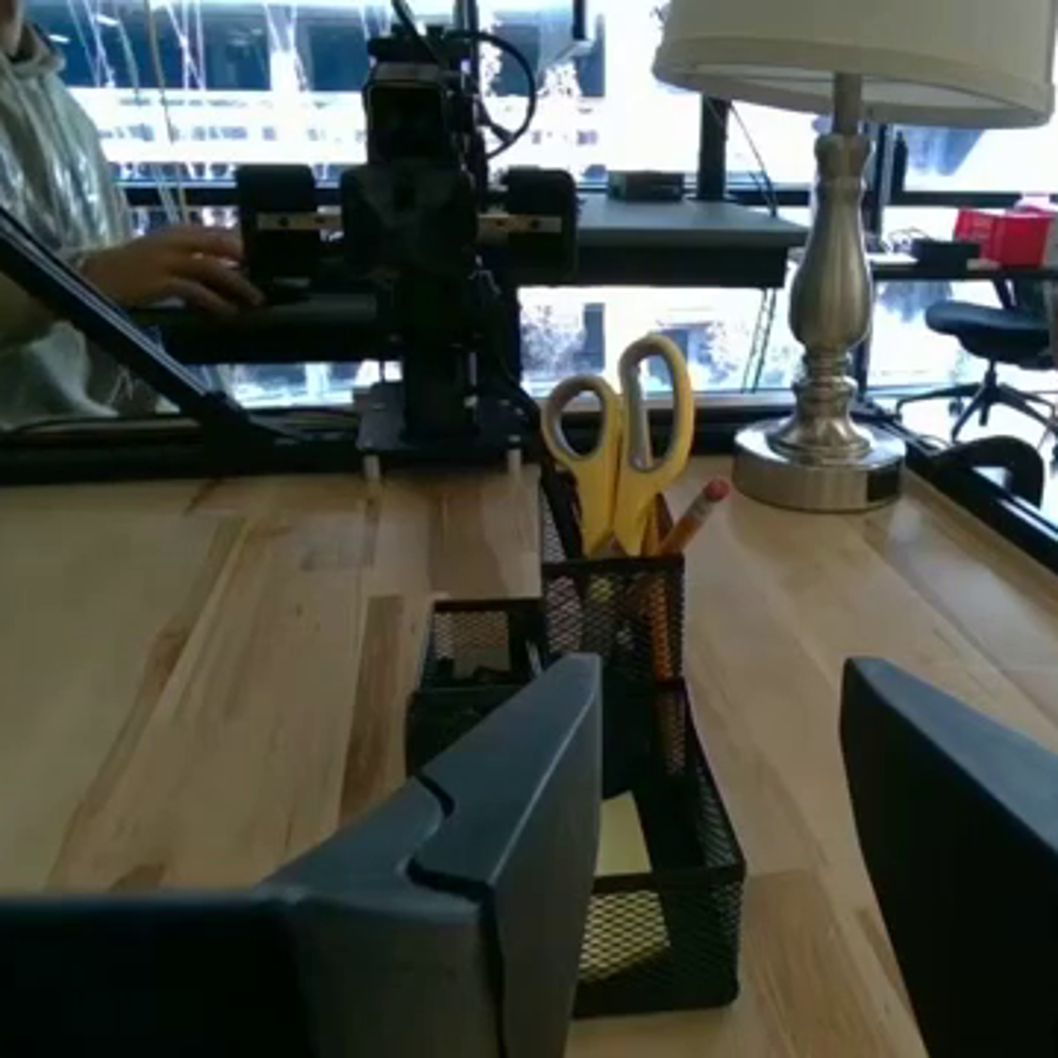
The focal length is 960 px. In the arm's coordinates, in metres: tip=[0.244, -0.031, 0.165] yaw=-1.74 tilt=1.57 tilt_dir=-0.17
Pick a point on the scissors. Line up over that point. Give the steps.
Scissors: at (615, 471)
Spot straight below the gripper: below the image
Offset right in the image ~ -0.021 m
Offset up in the image ~ 0.295 m
Image right, in the arm's axes = (cos(yaw), sin(yaw)) = (cos(-1.74), sin(-1.74)) = (-0.168, -0.986)
Image up, in the arm's axes = (-sin(yaw), cos(yaw)) = (0.986, -0.168)
Move = offset right * image right + offset up * image up = -0.021 * (-0.168, -0.986) + 0.295 * (0.986, -0.168) = (0.294, -0.029) m
New position = tip + move = (0.244, -0.031) + (0.294, -0.029) = (0.538, -0.060) m
Length of the move = sqrt(0.294**2 + (-0.029)**2) = 0.295 m
Lined up before moving (within 0.02 m)? 0.295 >= 0.02, so no
